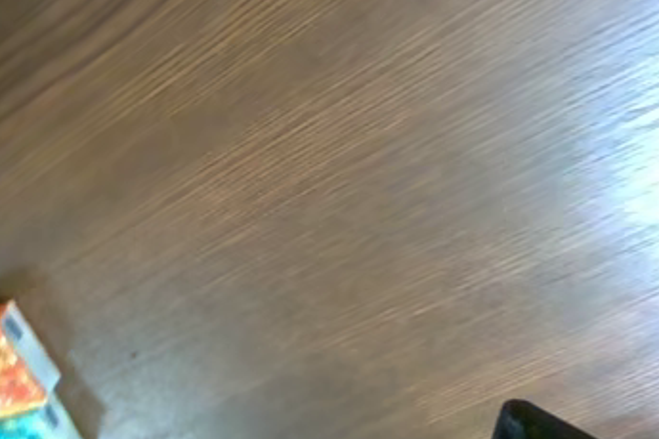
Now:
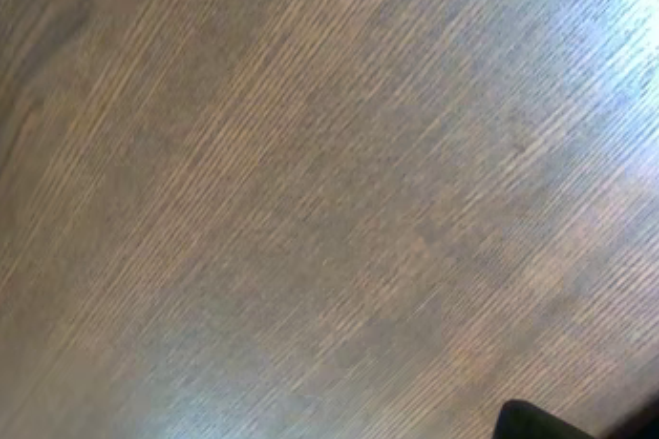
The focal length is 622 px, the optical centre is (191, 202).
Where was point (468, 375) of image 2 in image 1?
[599, 353]
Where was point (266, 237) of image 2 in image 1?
[477, 142]
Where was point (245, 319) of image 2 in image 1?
[404, 224]
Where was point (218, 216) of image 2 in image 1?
[438, 101]
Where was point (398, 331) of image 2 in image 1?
[556, 287]
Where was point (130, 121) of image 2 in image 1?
out of view
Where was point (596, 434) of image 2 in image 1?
out of view
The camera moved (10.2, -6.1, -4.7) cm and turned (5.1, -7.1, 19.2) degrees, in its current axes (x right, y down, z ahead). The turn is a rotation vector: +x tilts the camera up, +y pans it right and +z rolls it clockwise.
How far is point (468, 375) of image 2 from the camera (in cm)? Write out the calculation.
Same point in image 1: (599, 353)
Lens distortion: small
Corrected for the turn = (599, 353) rotated by (-5.1, 7.1, -19.2) degrees = (768, 255)
Disparity in x = 768 - 468 = 300 px
Pixels from centre = 768 - 191 = 577 px
Depth = (focal length * move right - pixels from centre * move ahead) / disparity = (622 * 10.2 - 577 * (-4.7)) / 300 = (6344.4 - (-2711.9)) / 300 = 9056.3 / 300 = 30.2 cm
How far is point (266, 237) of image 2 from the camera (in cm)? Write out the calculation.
Same point in image 1: (477, 142)
Lens distortion: small
Corrected for the turn = (477, 142) rotated by (-5.1, 7.1, -19.2) degrees = (542, 86)
Disparity in x = 542 - 266 = 276 px
Pixels from centre = 542 - 191 = 351 px
Depth = (focal length * move right - pixels from centre * move ahead) / disparity = (622 * 10.2 - 351 * (-4.7)) / 276 = (6344.4 - (-1649.7)) / 276 = 7994.1 / 276 = 29.0 cm
